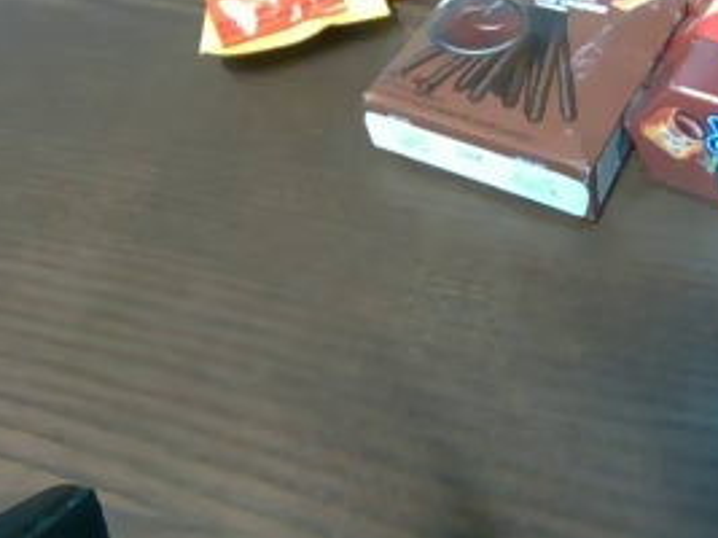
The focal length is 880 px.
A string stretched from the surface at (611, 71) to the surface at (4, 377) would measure 19.5 cm.
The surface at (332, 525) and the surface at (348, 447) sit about 2.0 cm from each other.
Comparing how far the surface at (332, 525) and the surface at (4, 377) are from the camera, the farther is the surface at (4, 377).
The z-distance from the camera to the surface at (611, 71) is 25.4 cm.
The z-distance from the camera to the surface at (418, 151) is 27.3 cm.
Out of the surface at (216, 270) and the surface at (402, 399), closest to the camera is the surface at (402, 399).
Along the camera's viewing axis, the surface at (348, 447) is 23.0 cm out.
